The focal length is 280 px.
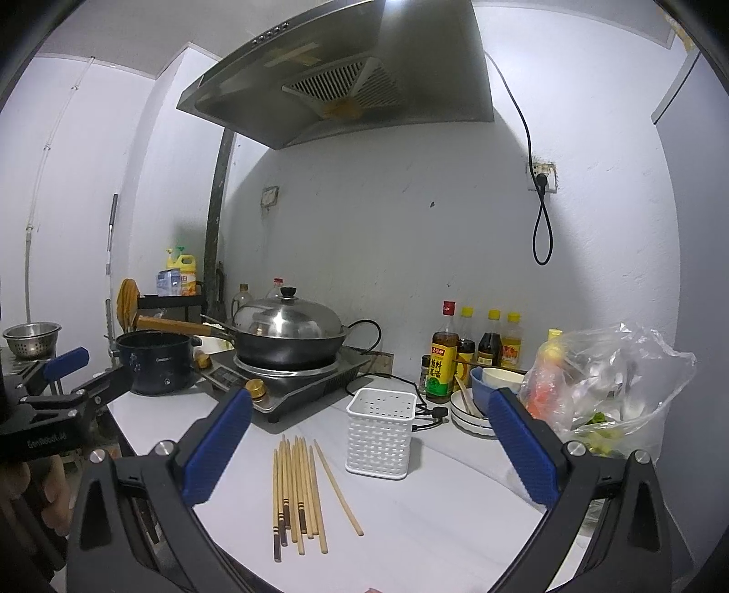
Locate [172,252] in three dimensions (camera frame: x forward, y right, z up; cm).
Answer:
(101.6, -88.3, 23.6)

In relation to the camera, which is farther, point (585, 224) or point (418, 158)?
point (418, 158)

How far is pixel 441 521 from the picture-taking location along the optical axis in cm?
28.3

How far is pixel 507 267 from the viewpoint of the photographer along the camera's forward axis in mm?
701

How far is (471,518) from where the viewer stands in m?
0.280

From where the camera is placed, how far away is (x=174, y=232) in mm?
1081

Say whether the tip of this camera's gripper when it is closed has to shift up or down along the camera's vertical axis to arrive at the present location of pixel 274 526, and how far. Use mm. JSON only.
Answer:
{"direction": "down", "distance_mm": 237}

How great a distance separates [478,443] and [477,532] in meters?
0.244

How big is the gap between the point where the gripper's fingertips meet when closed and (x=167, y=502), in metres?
0.102

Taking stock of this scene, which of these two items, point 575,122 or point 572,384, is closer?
point 572,384

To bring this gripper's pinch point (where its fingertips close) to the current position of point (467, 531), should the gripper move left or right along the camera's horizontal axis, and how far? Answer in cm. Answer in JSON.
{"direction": "right", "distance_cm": 12.7}

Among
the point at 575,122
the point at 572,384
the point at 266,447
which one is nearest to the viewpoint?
the point at 572,384

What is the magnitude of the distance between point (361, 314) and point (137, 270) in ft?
3.393

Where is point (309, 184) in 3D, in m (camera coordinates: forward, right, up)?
(0.986, -0.227, 0.463)

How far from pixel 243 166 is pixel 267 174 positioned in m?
0.221

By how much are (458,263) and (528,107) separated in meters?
0.587

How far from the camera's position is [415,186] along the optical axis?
0.806 meters

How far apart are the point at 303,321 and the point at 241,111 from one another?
77.3 centimetres

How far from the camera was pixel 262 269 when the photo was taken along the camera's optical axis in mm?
1111

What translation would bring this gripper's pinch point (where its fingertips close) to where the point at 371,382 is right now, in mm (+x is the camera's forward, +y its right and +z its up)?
(686, 6, -195)

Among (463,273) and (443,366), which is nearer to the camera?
(443,366)

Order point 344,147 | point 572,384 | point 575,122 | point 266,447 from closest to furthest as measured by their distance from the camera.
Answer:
point 572,384 → point 266,447 → point 575,122 → point 344,147

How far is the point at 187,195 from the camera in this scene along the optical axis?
3.655ft

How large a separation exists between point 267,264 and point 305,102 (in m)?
0.659

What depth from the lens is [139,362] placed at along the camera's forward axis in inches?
19.10

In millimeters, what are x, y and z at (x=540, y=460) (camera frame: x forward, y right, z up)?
(65, 54, -49)

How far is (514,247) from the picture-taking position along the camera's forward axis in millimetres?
688
